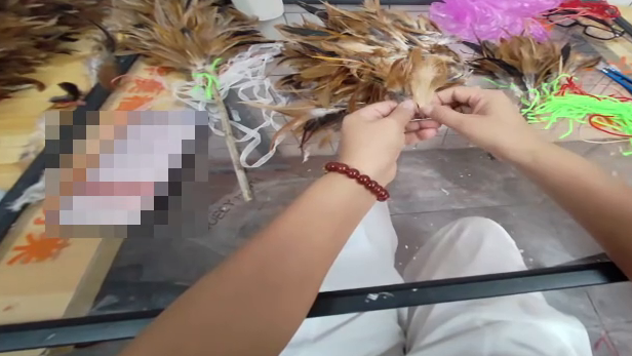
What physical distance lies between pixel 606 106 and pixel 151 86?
56.6 centimetres

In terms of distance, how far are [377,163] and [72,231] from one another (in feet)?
0.88

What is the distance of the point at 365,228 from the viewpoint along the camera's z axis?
19.10 inches

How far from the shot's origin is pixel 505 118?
9.56 inches

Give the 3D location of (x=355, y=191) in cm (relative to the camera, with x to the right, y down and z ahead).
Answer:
(3.0, 1.4, 25.8)

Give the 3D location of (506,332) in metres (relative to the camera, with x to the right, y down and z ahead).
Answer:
(0.221, 0.237, 0.389)

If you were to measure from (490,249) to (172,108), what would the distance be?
0.52 metres

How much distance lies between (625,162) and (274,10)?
55.41 inches

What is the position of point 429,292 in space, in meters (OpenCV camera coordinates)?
(0.089, 0.118, 0.268)

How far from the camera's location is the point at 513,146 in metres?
0.24

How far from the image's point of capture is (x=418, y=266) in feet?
1.85

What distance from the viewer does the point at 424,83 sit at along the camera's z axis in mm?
278

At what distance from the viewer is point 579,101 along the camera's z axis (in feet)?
1.02

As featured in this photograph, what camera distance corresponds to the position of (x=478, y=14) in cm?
36.3

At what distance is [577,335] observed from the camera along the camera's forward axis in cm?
41.4

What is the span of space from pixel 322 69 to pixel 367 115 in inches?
4.42

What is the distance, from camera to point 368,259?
1.584ft
